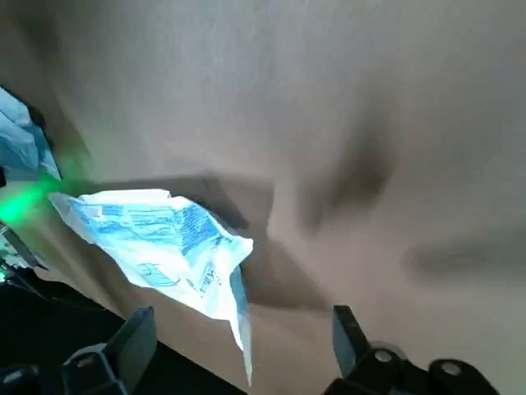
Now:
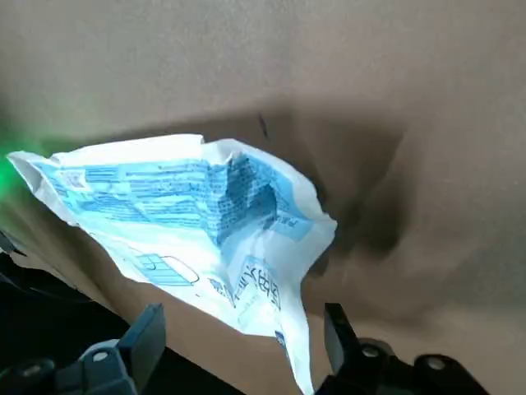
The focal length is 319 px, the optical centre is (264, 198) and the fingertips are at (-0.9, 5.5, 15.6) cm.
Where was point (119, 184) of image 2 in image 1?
[124, 217]
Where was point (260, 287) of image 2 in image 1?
[218, 283]
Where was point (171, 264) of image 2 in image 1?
[160, 269]
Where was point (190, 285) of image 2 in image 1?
[175, 285]
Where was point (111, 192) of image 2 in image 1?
[119, 222]
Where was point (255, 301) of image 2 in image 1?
[215, 293]
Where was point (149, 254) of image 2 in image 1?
[145, 263]
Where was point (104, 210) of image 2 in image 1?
[114, 233]
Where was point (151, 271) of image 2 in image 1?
[148, 276]
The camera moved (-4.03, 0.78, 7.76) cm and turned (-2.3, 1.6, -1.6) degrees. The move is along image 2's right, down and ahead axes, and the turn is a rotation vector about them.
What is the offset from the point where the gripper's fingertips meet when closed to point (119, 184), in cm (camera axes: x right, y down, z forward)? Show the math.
Same point in image 1: (124, 217)
Lens distortion: small
With the camera's turn undone = (124, 217) rotated by (2.3, -1.6, 1.6) degrees = (113, 200)
Shift in y = 200 - 184 = 16 px
Pixels from centre = 200 - 198 = 2 px
Depth = (focal length * move down - pixels from centre * move ahead) / shift = (319 * 0.78 - 2 * 7.76) / 16 = (248.82 - 15.52) / 16 = 233.3 / 16 = 14.6 cm
Right of the camera = (x - centre x) * depth / focal length = (119 - 264) * 14.6 / 319 = -6.6 cm
Down from the camera = (y - centre y) * depth / focal length = (184 - 198) * 14.6 / 319 = -0.6 cm
Offset = (right, down, depth) - fingertips = (-6.6, -0.6, 14.6) - (-0.9, 5.5, 15.6) = (-5.7, -6.1, -1.0) cm
Between the fingers? no
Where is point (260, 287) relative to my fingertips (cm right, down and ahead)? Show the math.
Same point in image 1: (218, 283)
Lens distortion: small
With the camera's turn undone = (218, 283) rotated by (2.3, -1.6, 1.6) degrees = (207, 268)
Shift in x = 207 - 260 = -53 px
Pixels from centre = 207 - 264 = -57 px
Depth = (focal length * move right - pixels from centre * move ahead) / shift = (319 * (-4.03) - (-57) * 7.76) / (-53) = (-1285.57 - (-442.32)) / (-53) = -843.25 / (-53) = 15.9 cm
Right of the camera = (x - centre x) * depth / focal length = (260 - 264) * 15.9 / 319 = -0.2 cm
Down from the camera = (y - centre y) * depth / focal length = (287 - 198) * 15.9 / 319 = 4.4 cm
Offset = (right, down, depth) - fingertips = (-0.2, 4.4, 15.9) - (-0.9, 5.5, 15.6) = (0.7, -1.1, 0.3) cm
Between the fingers? maybe
